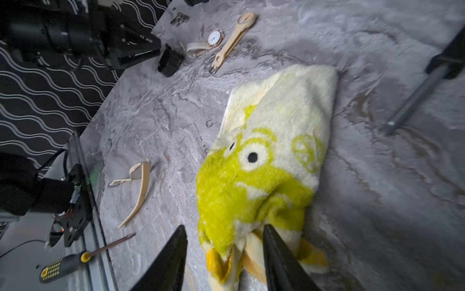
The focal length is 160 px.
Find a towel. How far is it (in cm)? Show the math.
Position in the image: (264, 156)
Endpoints: (197, 174), (319, 180)
Size in pixels = sqrt((319 - 197)^2 + (180 - 174)^2) = 122 px
Actual size: about 11.0 cm
Distance = focal length * actual size / size in pixels = 160 * 11.0 / 122 = 14.4 cm
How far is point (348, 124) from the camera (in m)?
0.157
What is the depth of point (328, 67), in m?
0.156
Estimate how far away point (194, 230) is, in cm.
19.8
